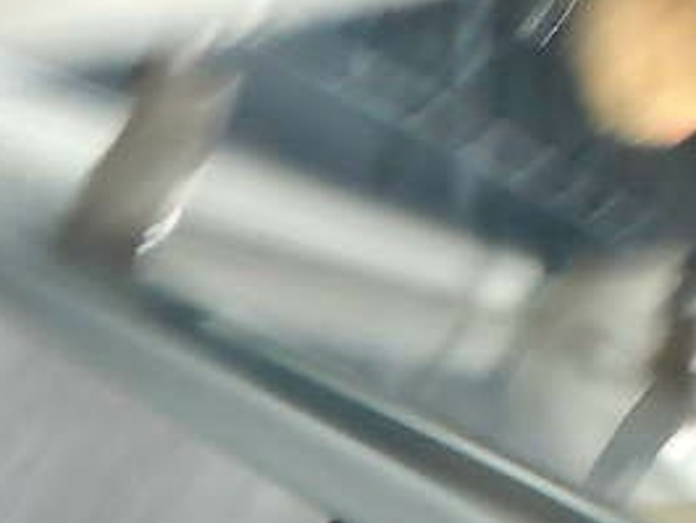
[request] I'm checking: the spot at (x=24, y=453) further than 20 in from the camera?
[reply] No
[request] In this picture, how far from the camera is the spot at (x=24, y=429), in inches? Reply in plain English.
[reply] In camera coordinates, the spot at (x=24, y=429) has a depth of 10.3 in.
[request] Looking at this photo, what's the depth of the spot at (x=681, y=516), in inches? Reply in plain English.
[reply] In camera coordinates, the spot at (x=681, y=516) has a depth of 4.1 in.
[request] What distance is the spot at (x=193, y=156) from the camera at, in inches? Reply in plain English.
[reply] The range from the camera to the spot at (x=193, y=156) is 5.6 in.
[request] Does the gap between the lens and the spot at (x=305, y=521) exceed 20 in?
[reply] No
[request] What's nearer the camera in this picture, the spot at (x=224, y=513) or the spot at (x=200, y=377)? Reply in plain English.
[reply] Between the spot at (x=224, y=513) and the spot at (x=200, y=377), the one more in the foreground is the spot at (x=200, y=377).
[request] how far away is the spot at (x=305, y=521) from the spot at (x=200, y=377)
(Unit: inches) Reply in plain English.
[reply] The Euclidean distance from the spot at (x=200, y=377) to the spot at (x=305, y=521) measures 9.5 in.
[request] What is the direct line distance between the spot at (x=224, y=513) and the spot at (x=681, y=516), in inches? Reply in plain English.
[reply] A string stretched from the spot at (x=224, y=513) to the spot at (x=681, y=516) would measure 8.9 in.
